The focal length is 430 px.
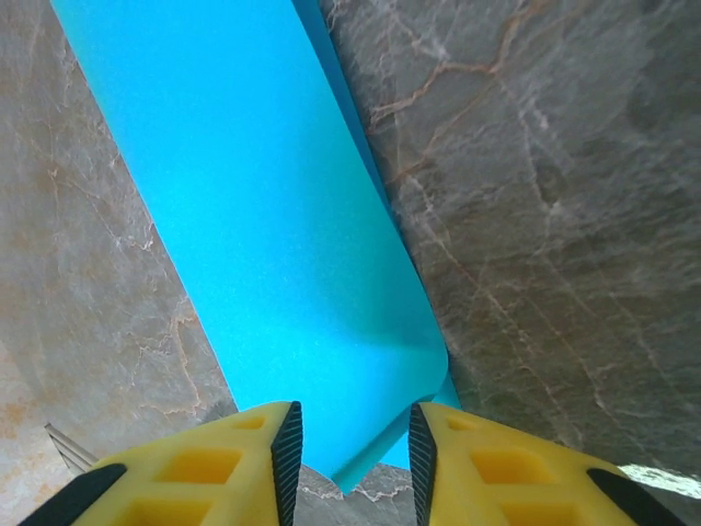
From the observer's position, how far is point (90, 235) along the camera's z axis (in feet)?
0.63

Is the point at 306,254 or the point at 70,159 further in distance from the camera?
the point at 70,159

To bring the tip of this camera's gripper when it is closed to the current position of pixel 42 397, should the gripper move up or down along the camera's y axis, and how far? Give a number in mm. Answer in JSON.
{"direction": "down", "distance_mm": 129}

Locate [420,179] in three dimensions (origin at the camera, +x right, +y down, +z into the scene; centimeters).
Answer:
(1.2, -1.5, 7.9)

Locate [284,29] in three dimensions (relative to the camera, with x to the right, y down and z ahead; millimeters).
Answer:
(-14, -44, 82)

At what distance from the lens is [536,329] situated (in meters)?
0.08

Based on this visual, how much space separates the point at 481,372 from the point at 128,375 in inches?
8.94

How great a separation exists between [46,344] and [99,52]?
1.077 ft

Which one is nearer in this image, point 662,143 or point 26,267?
point 662,143

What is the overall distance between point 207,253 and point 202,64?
0.185 feet

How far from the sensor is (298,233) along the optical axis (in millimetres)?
104

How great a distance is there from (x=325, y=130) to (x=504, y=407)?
0.222 feet

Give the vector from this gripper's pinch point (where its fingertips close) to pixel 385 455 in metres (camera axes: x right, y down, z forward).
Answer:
(0.008, 0.021, 0.028)

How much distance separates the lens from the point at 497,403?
0.292 feet

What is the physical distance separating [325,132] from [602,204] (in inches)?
2.04

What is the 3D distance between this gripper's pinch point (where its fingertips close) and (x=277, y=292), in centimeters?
4.3

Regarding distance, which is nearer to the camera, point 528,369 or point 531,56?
point 531,56

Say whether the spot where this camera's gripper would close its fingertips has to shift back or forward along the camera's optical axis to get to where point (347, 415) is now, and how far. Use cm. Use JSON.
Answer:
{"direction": "forward", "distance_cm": 3.0}

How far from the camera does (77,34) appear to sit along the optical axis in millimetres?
129

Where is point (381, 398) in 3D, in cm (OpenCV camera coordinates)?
(0.7, 3.6, 11.1)

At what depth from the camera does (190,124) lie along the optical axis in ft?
0.37

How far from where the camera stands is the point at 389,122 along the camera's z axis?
78 millimetres

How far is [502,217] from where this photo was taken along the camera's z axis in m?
0.07

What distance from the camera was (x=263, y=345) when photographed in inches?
5.33

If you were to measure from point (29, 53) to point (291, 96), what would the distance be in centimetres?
13.6

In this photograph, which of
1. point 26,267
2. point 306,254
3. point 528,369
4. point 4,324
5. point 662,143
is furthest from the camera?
point 4,324

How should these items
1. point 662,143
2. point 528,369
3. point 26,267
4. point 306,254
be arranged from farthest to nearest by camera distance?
point 26,267, point 306,254, point 528,369, point 662,143
